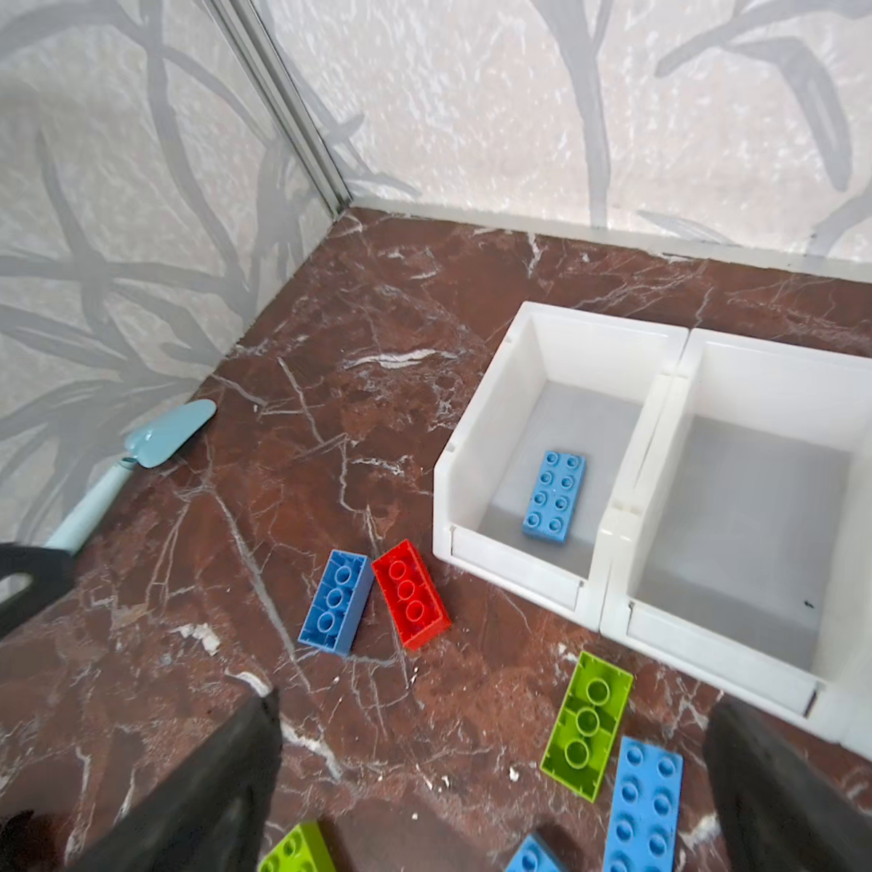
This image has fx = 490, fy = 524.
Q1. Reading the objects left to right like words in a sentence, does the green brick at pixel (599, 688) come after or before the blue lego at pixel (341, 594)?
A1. after

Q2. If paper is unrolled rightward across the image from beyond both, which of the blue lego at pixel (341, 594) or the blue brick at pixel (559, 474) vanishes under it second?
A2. the blue brick

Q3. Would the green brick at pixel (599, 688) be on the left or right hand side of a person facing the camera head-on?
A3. left

